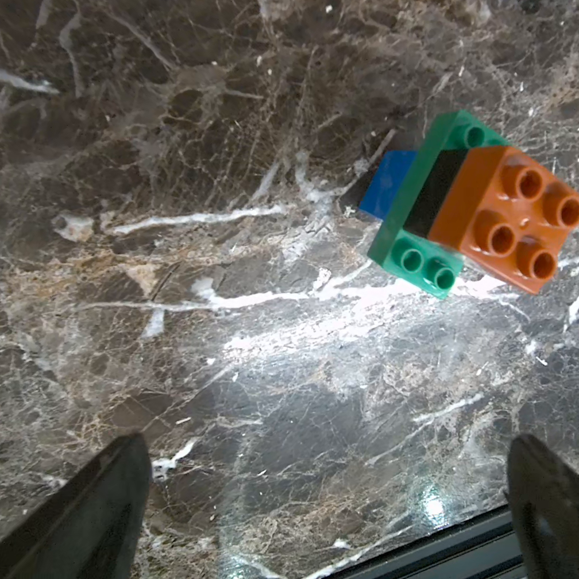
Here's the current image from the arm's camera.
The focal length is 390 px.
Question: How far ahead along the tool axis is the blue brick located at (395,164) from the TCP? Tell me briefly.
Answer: About 4.7 inches along the axis.

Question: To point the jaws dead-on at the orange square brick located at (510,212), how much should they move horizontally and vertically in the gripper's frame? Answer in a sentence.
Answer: Go 2.1 inches right and 1.7 inches up.

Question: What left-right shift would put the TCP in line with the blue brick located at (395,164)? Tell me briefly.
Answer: Estimate: 1.4 inches right.

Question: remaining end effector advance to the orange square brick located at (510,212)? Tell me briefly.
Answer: Approximately 1.6 inches.

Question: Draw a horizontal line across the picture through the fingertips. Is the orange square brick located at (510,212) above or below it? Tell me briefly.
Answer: In the picture, the orange square brick located at (510,212) is above the fingertips.

